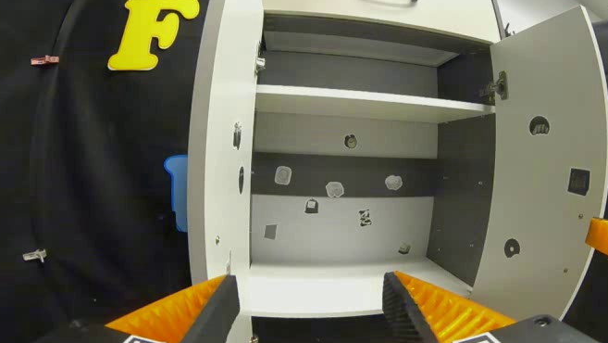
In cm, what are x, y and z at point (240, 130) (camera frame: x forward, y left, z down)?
(34.3, 7.5, -5.4)

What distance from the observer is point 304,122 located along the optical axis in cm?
75.0

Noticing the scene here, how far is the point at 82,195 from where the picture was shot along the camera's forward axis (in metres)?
0.716

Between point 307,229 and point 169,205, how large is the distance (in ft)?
1.300

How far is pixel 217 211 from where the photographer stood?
0.827 feet

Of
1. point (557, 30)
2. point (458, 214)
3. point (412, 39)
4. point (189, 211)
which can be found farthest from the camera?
point (458, 214)

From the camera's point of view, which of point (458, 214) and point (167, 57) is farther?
point (167, 57)

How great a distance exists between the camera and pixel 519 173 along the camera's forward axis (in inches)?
16.39

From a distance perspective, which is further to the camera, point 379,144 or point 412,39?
point 379,144

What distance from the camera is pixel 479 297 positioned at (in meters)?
0.489

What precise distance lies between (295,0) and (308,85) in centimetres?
31.1

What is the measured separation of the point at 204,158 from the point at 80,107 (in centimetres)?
79.2

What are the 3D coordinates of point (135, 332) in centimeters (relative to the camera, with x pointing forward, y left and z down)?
(7.9, 6.0, 6.6)

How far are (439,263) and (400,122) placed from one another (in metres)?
0.455

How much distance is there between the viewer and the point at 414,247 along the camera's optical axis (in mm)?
831

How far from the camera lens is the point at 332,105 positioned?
0.536m

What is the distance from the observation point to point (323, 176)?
2.548 feet

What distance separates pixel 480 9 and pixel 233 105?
0.542m

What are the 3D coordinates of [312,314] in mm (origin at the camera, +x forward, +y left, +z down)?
(506, -12, 307)

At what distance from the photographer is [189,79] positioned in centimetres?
77.8

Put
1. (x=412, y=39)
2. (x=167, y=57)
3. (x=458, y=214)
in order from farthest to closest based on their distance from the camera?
1. (x=167, y=57)
2. (x=458, y=214)
3. (x=412, y=39)

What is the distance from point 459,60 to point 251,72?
52.6cm

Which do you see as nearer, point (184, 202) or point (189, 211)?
point (189, 211)
